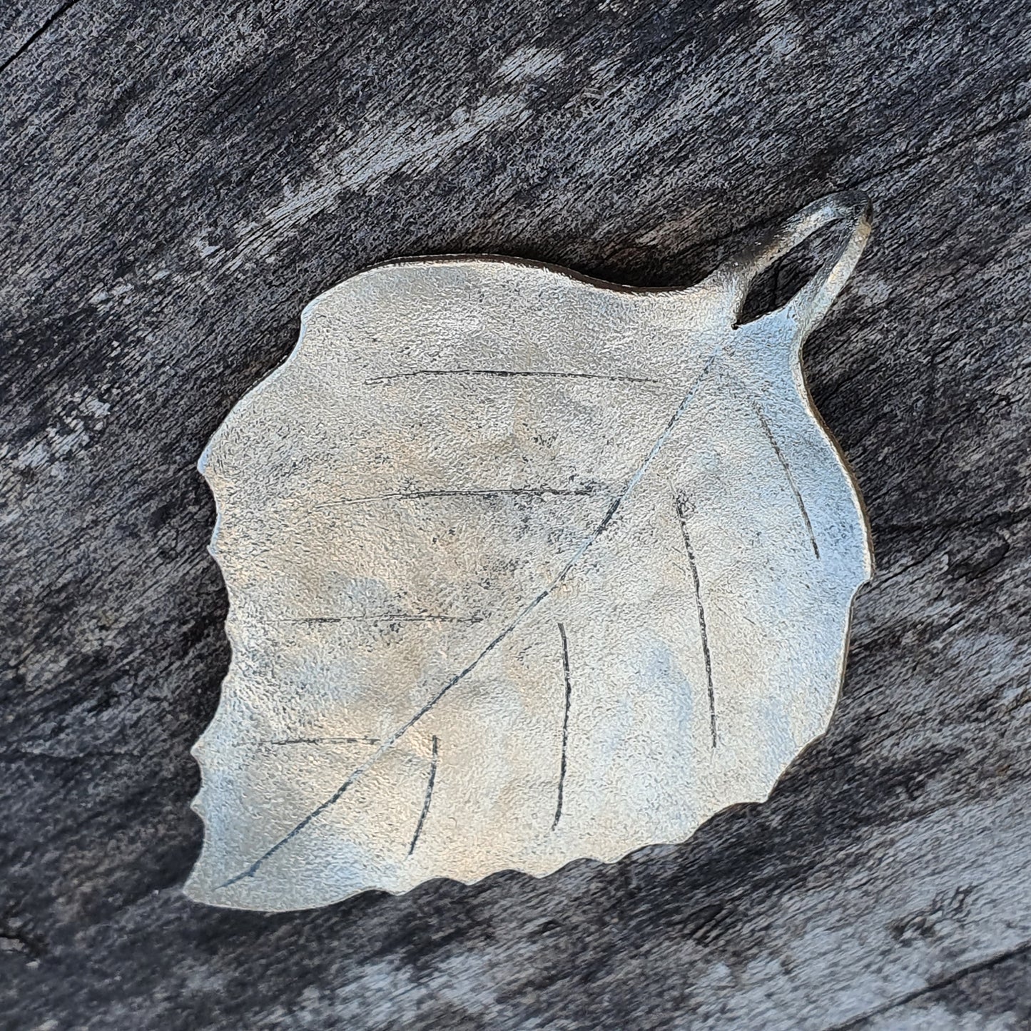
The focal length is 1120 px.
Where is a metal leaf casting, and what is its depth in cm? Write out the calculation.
Pixel: (521, 576)
Edges: (187, 885), (867, 235)
Span in the image = sqrt((867 - 187)**2 + (885 - 235)**2) = 941 px
Real span ~ 5.4 cm
Distance = focal length * real span / span in the image = 1120 * 5.4 / 941 = 6.4 cm
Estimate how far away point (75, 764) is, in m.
0.075
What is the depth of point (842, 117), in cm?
6.8
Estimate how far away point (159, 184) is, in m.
0.068
